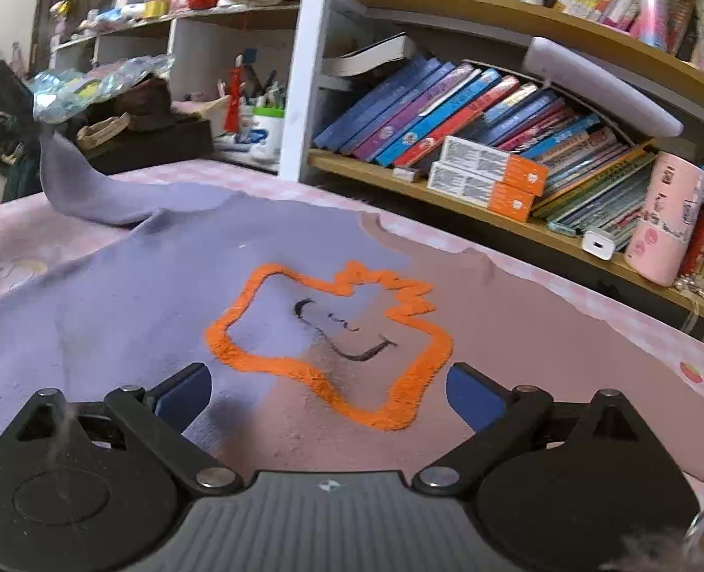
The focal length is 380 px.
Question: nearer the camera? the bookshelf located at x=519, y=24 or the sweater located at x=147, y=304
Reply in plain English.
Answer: Looking at the bookshelf located at x=519, y=24 and the sweater located at x=147, y=304, what sits nearer the lens is the sweater.

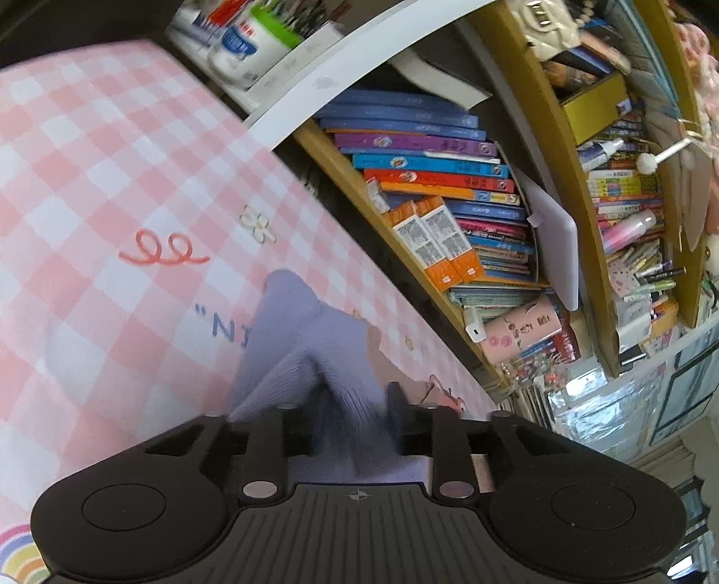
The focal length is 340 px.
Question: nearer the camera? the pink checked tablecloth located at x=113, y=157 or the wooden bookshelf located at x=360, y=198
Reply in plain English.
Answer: Looking at the pink checked tablecloth located at x=113, y=157 and the wooden bookshelf located at x=360, y=198, what sits nearer the lens is the pink checked tablecloth.

